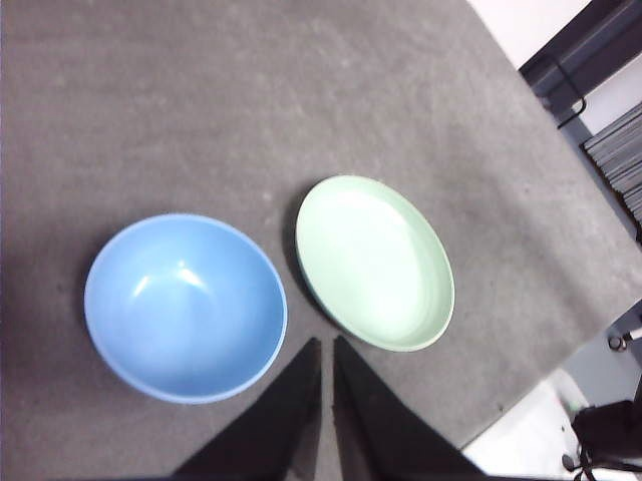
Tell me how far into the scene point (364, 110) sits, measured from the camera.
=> 24.9 in
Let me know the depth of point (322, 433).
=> 14.9 in
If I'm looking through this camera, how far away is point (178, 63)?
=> 19.2 in
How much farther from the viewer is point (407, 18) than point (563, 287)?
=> 6.7 in
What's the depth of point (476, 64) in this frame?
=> 36.3 in
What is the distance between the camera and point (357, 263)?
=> 18.9 in
